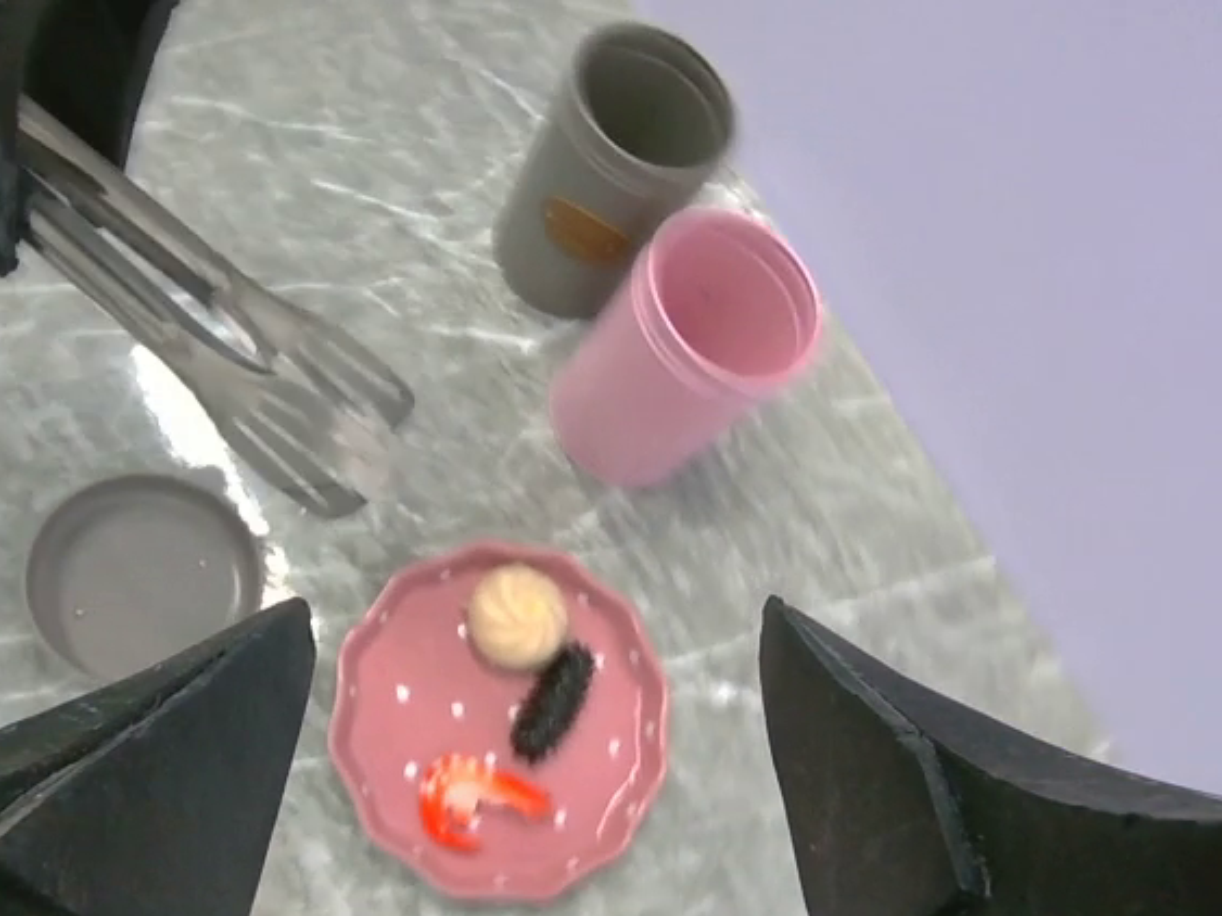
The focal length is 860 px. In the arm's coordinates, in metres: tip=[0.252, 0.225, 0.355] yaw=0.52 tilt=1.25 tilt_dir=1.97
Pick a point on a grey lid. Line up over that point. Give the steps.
Grey lid: pixel (144, 574)
Spot straight below the gripper: (345, 757)
Offset right in the image ≈ -0.110 m
Offset up in the image ≈ 0.090 m
Image right, in the arm's axes = (cos(yaw), sin(yaw)) = (cos(0.52), sin(0.52)) = (0.868, 0.497)
Image up, in the arm's axes = (-sin(yaw), cos(yaw)) = (-0.497, 0.868)
Move = offset right × image right + offset up × image up = -0.110 × (0.868, 0.497) + 0.090 × (-0.497, 0.868) = (-0.140, 0.023) m
New position = tip + move = (0.252, 0.225) + (-0.140, 0.023) = (0.112, 0.248) m
Length of the move = √((-0.140)² + 0.023²) = 0.142 m
Lined up before the move (within 0.02 m)? 0.142 ≥ 0.02, so no
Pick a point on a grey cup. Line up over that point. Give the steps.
Grey cup: pixel (621, 163)
Spot straight below the gripper: (345, 757)
Offset right in the image ≈ 0.108 m
Offset up in the image ≈ 0.305 m
Image right, in the arm's axes = (cos(yaw), sin(yaw)) = (cos(0.52), sin(0.52)) = (0.868, 0.497)
Image up, in the arm's axes = (-sin(yaw), cos(yaw)) = (-0.497, 0.868)
Move = offset right × image right + offset up × image up = 0.108 × (0.868, 0.497) + 0.305 × (-0.497, 0.868) = (-0.058, 0.318) m
New position = tip + move = (0.252, 0.225) + (-0.058, 0.318) = (0.194, 0.543) m
Length of the move = √((-0.058)² + 0.318²) = 0.323 m
Lined up before the move (within 0.02 m)? 0.323 ≥ 0.02, so no
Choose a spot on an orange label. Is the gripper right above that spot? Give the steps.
Orange label: pixel (593, 231)
Spot straight below the gripper: (345, 757)
Offset right in the image ≈ 0.112 m
Offset up in the image ≈ 0.301 m
Image right, in the arm's axes = (cos(yaw), sin(yaw)) = (cos(0.52), sin(0.52)) = (0.868, 0.497)
Image up, in the arm's axes = (-sin(yaw), cos(yaw)) = (-0.497, 0.868)
Move = offset right × image right + offset up × image up = 0.112 × (0.868, 0.497) + 0.301 × (-0.497, 0.868) = (-0.052, 0.317) m
New position = tip + move = (0.252, 0.225) + (-0.052, 0.317) = (0.200, 0.542) m
Length of the move = √((-0.052)² + 0.317²) = 0.321 m
Lined up (within 0.02 m)? 0.321 ≥ 0.02, so no
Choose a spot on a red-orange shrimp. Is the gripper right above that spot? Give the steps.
Red-orange shrimp: pixel (469, 793)
Spot straight below the gripper: (345, 757)
Offset right in the image ≈ 0.067 m
Offset up in the image ≈ -0.016 m
Image right, in the arm's axes = (cos(yaw), sin(yaw)) = (cos(0.52), sin(0.52)) = (0.868, 0.497)
Image up, in the arm's axes = (-sin(yaw), cos(yaw)) = (-0.497, 0.868)
Move = offset right × image right + offset up × image up = 0.067 × (0.868, 0.497) + (-0.016) × (-0.497, 0.868) = (0.066, 0.019) m
New position = tip + move = (0.252, 0.225) + (0.066, 0.019) = (0.318, 0.244) m
Length of the move = √(0.066² + 0.019²) = 0.069 m
Lined up (within 0.02 m)? 0.069 ≥ 0.02, so no
